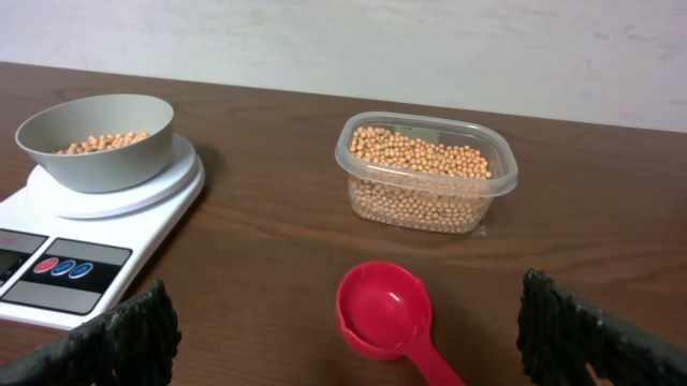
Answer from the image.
Please estimate how far the scale at 82,239 lies ahead of the gripper tips along its pointing axis. Answer in inches. No need to be exact. Don't use digits.
Six inches
What lateral offset do the fingertips have to make up to be aligned with the scale at 82,239 in inches? No need to be exact. Don't use digits.
Left by eight inches
What left-right shift would put the TCP in line with the bowl at 105,171 in inches? No need to be exact. Don't use digits.
Left by seven inches
Horizontal alignment with the red scoop at 382,299 requires moving which way, left or right?
Right
Along the direction of approach, how far does the bowl at 105,171 lie ahead of the tips in inches? No need to be exact. Don't use digits.
Seven inches
